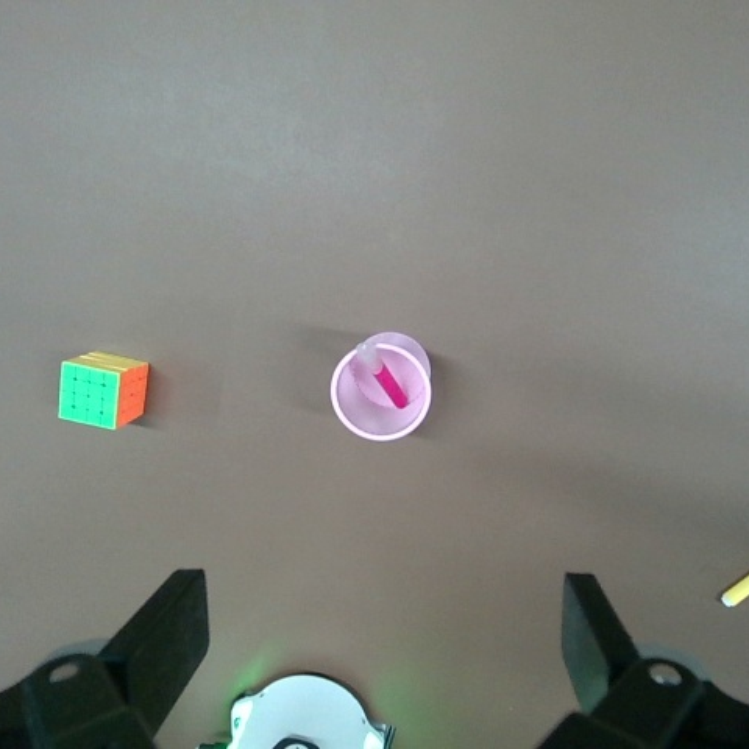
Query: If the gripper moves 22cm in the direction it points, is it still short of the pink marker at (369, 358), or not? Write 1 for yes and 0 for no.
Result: 1
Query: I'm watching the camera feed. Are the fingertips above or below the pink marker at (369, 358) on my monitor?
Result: The fingertips appear below the pink marker at (369, 358) in the picture.
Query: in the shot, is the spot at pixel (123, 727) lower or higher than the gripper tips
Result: In the shot, the spot at pixel (123, 727) appears lower than the gripper tips.
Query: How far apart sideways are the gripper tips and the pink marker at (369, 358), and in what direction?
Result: Estimate: 4.4cm to the left.
